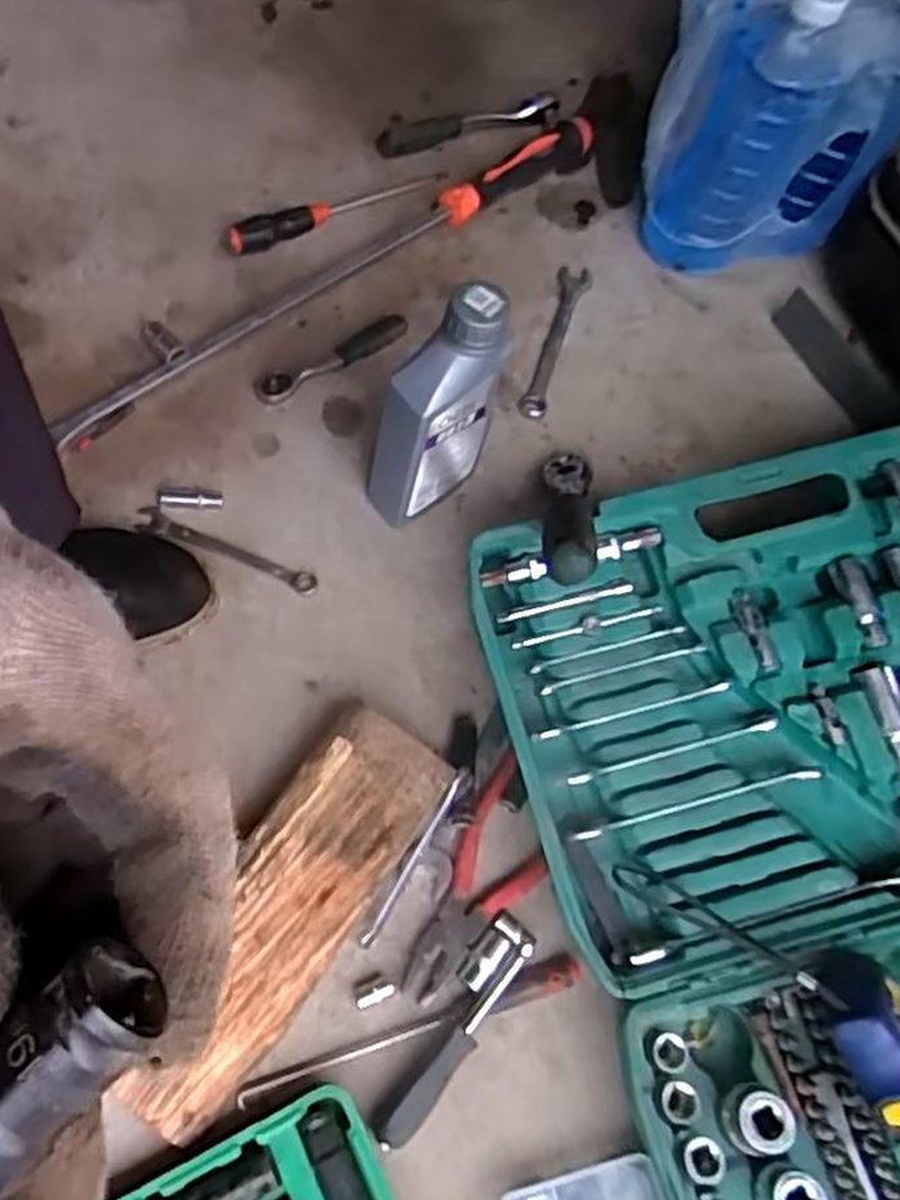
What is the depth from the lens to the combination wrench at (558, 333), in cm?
85.7
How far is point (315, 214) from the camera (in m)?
0.869
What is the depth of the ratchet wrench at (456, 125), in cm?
95.4
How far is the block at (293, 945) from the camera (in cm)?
59.6
